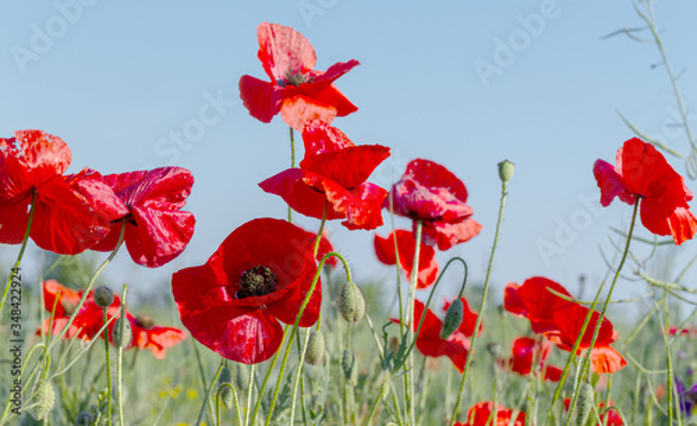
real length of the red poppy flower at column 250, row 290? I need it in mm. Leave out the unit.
68
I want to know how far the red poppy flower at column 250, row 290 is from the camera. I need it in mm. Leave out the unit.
572
